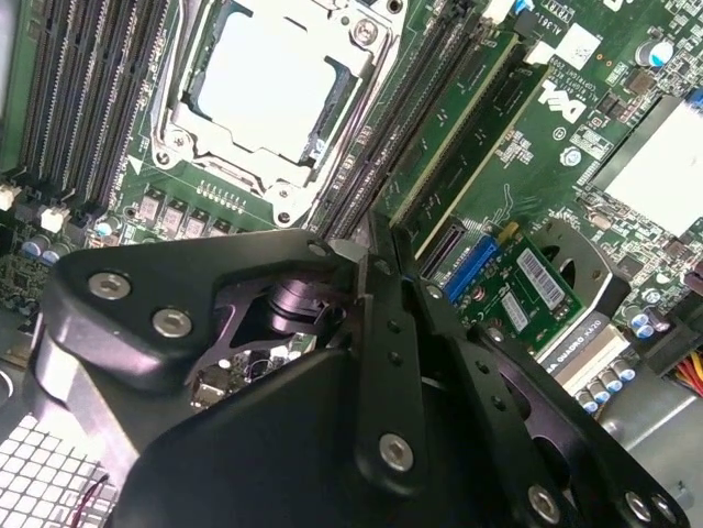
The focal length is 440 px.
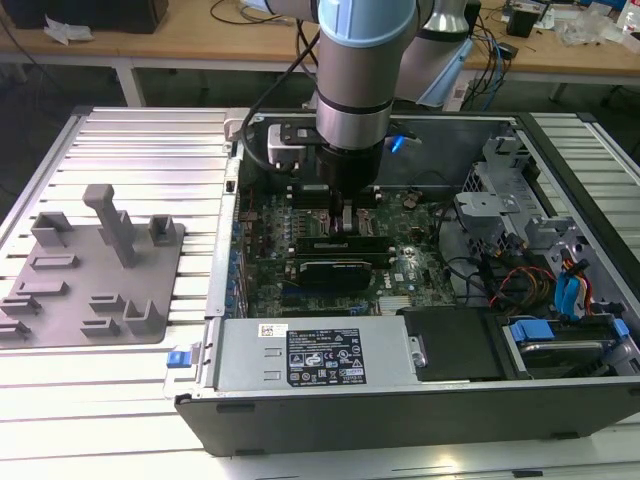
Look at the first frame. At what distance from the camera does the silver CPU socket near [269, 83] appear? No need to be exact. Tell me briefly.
Depth: 6 in.
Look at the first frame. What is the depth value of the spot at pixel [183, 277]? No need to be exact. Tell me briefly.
Somewhere near 3 in.
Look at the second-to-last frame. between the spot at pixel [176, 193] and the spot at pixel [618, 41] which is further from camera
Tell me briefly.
The spot at pixel [176, 193], it's more distant.
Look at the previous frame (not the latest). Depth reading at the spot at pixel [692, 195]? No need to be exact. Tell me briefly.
Depth: 7 in.
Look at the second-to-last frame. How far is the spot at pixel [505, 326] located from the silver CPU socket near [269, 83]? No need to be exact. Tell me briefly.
The distance is about 5 in.
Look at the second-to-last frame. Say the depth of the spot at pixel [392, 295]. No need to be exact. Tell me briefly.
Roughly 5 in.
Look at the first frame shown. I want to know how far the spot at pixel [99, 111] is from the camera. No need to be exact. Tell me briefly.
7 in from the camera.
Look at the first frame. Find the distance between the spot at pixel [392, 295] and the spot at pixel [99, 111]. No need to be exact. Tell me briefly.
Around 5 in.
